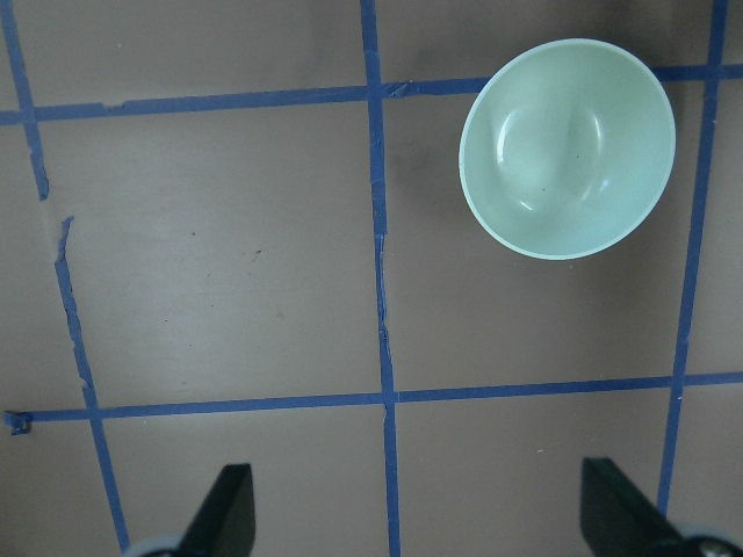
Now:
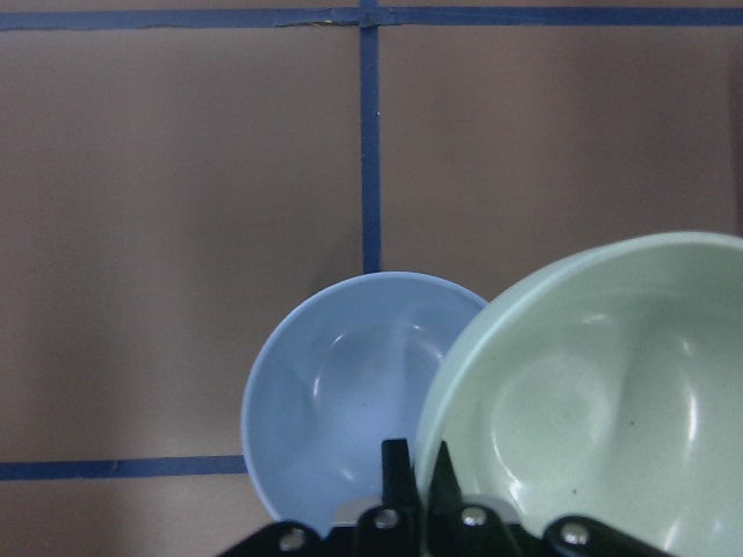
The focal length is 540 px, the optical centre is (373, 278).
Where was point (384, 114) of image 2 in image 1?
out of view
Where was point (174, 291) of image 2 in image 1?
out of view
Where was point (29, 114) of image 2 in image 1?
out of view
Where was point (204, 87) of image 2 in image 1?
out of view
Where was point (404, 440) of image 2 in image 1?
on the gripper
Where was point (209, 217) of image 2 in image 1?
out of view
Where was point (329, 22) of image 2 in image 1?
out of view
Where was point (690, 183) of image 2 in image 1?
out of view
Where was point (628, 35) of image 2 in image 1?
out of view
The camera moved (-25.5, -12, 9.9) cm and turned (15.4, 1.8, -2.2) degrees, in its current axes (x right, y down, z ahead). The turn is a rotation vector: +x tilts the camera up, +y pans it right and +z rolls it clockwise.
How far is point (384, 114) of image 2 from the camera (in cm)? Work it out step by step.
Match in image 1: out of view, so can't triangulate
Estimated depth ≈ 28.9 cm
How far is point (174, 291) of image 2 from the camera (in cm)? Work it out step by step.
Match in image 1: out of view, so can't triangulate
Estimated depth ≈ 28.9 cm
